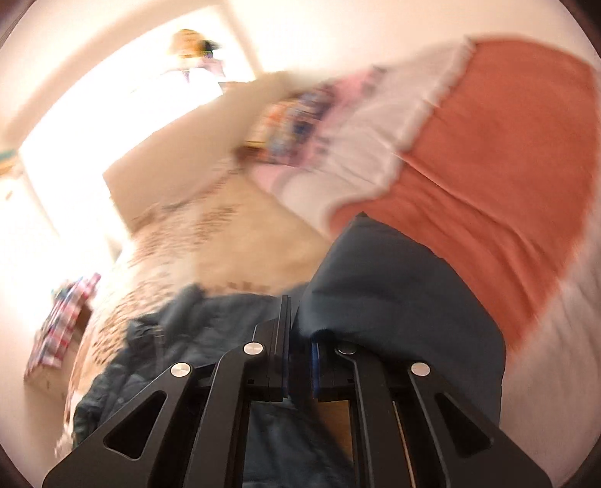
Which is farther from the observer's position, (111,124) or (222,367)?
(111,124)

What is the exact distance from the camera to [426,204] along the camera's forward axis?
34.1 cm

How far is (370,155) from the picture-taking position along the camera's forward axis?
48.7 cm

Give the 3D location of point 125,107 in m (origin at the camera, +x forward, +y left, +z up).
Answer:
(2.059, 2.261, 1.781)

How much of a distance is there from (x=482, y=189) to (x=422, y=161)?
132mm

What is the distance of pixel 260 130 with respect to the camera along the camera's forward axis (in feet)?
4.15

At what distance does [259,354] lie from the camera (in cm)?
7.3

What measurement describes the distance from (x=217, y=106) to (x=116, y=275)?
4.554 ft

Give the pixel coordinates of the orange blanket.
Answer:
(511, 167)

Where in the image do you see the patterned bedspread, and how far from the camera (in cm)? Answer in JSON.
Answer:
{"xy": [223, 243], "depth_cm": 69.4}

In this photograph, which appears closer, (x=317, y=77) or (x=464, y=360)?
(x=464, y=360)

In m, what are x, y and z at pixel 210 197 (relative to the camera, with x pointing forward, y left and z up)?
(1.217, 0.493, 0.256)

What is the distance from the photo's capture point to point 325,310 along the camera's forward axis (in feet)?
0.30

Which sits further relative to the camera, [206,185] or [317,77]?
[206,185]

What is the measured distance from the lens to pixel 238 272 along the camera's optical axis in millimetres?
540

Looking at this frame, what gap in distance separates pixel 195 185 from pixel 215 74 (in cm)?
133.6

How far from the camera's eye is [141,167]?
1475mm

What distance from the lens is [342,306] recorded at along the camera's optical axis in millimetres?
91

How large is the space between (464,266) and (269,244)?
44.2 cm
